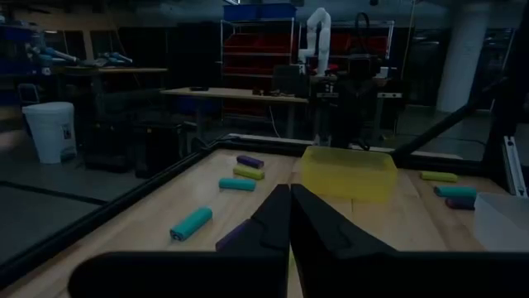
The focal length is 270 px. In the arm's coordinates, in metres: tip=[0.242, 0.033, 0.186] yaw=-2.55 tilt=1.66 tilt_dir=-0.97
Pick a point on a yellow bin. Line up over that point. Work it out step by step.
Yellow bin: at (347, 170)
Going straight down, the gripper lands: below the picture
Gap right in the picture ≈ 0.152 m
Gap up in the picture ≈ 0.397 m
Picture right, in the arm's axes = (cos(yaw), sin(yaw)) = (cos(-2.55), sin(-2.55)) = (-0.830, -0.558)
Picture up, in the arm's axes = (-sin(yaw), cos(yaw)) = (0.558, -0.830)
Move = gap right × picture right + gap up × picture up = 0.152 × (-0.830, -0.558) + 0.397 × (0.558, -0.830) = (0.095, -0.414) m
Target = tip + move = (0.242, 0.033) + (0.095, -0.414) = (0.337, -0.381) m
Distance to move = √(0.095² + (-0.414)²) = 0.425 m
Lined up before moving (within 0.02 m)? 0.425 ≥ 0.02, so no
